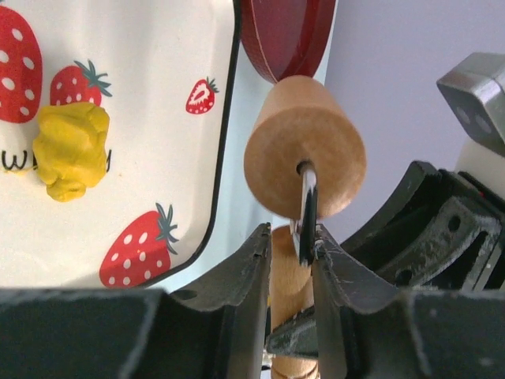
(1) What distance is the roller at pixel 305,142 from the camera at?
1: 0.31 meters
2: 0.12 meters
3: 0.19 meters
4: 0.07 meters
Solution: 2
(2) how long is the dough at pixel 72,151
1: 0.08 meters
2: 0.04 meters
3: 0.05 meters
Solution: 3
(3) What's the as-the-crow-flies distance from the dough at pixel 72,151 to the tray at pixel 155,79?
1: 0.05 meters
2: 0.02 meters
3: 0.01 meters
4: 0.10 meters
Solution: 4
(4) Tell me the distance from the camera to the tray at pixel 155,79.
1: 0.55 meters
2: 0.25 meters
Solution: 2
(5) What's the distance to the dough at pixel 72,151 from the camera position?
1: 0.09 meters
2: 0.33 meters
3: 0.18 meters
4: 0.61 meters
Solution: 3
